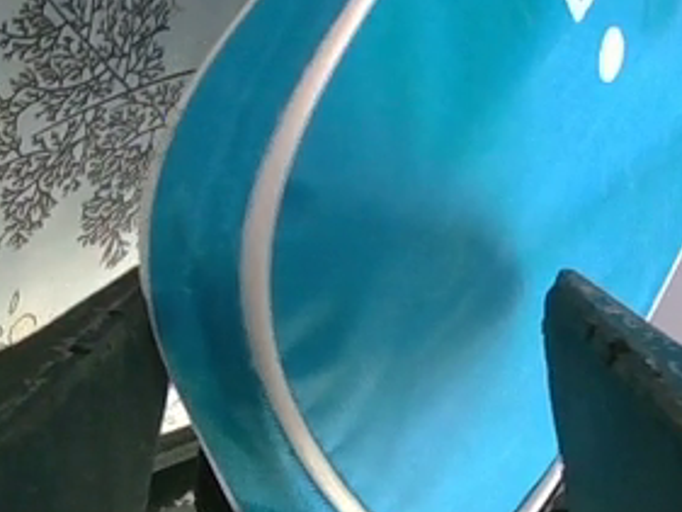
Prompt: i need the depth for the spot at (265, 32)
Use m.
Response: 0.119 m or so.

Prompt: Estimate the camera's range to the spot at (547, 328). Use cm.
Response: 14.6 cm from the camera.

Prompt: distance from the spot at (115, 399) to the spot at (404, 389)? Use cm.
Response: 4.0 cm

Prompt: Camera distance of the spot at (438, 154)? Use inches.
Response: Approximately 5.2 in.

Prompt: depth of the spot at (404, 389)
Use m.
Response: 0.136 m, roughly.

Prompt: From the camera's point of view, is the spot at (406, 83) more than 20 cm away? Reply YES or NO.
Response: NO

